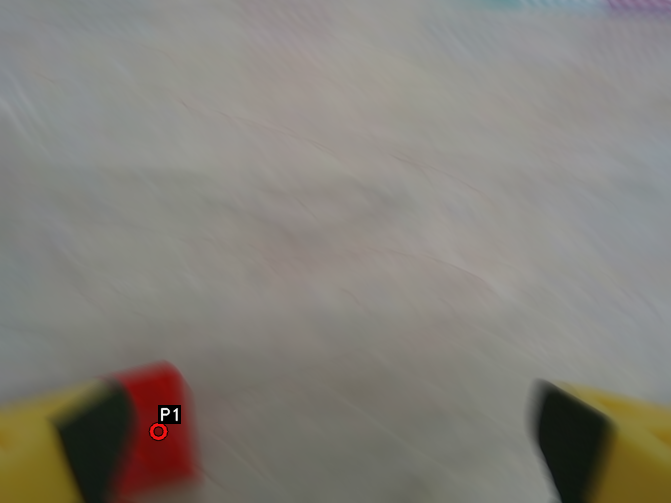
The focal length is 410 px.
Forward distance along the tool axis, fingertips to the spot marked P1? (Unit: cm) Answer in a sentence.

That'd be 1.6 cm.

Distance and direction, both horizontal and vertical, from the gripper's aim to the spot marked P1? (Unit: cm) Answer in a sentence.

Shift it 5.0 cm left and 2.6 cm down.

